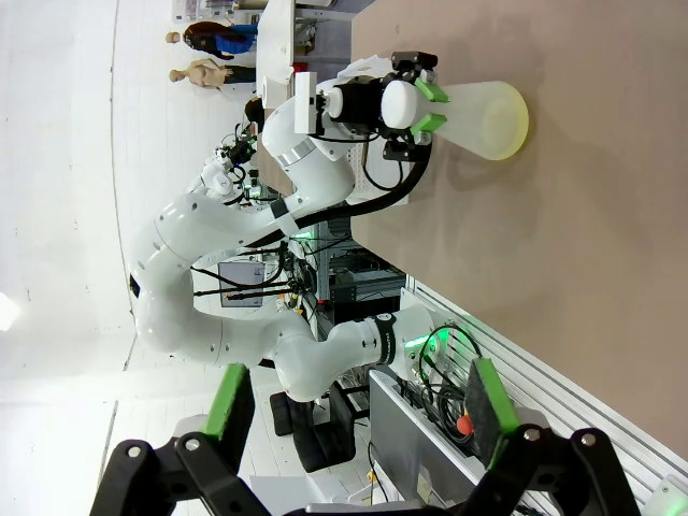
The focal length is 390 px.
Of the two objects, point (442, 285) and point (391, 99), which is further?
point (442, 285)

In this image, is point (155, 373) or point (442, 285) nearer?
point (442, 285)

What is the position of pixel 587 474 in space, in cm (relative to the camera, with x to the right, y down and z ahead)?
(5.9, 5.1, 7.2)

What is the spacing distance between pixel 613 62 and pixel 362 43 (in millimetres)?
680

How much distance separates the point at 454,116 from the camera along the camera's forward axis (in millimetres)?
400

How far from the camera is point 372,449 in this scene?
126.0cm

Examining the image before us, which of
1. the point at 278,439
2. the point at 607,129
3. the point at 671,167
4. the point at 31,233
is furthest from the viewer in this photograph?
the point at 31,233

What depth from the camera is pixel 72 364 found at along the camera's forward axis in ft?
12.775

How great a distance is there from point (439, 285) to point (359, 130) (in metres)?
0.310

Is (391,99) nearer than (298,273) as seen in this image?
Yes

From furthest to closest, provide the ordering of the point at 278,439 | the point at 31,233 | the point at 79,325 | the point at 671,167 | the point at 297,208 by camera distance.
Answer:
1. the point at 79,325
2. the point at 31,233
3. the point at 278,439
4. the point at 297,208
5. the point at 671,167

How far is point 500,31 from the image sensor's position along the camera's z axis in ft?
1.412

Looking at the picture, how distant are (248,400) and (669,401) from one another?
38.3 cm

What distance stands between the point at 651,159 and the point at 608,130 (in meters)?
0.059

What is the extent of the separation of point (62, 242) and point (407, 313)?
5.006 m

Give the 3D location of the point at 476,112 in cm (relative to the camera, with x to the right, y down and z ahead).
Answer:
(15.0, -17.3, 40.3)

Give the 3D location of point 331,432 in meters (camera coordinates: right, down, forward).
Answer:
(-0.092, 1.136, 2.457)

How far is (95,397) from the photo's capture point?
3418 mm

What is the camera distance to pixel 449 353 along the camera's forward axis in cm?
87.3

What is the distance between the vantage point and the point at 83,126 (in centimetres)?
391.8

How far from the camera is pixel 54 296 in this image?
4.185 m

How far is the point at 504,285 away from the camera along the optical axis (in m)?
0.501

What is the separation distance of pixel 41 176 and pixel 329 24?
4.004 m
